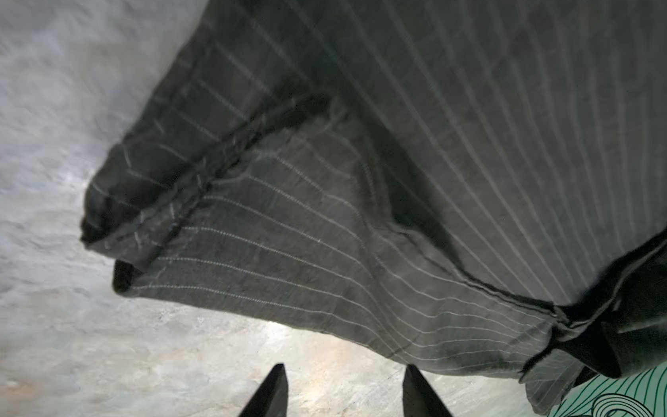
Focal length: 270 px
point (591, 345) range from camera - 28.0 cm
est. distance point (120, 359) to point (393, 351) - 17.1 cm
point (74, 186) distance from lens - 9.9 cm
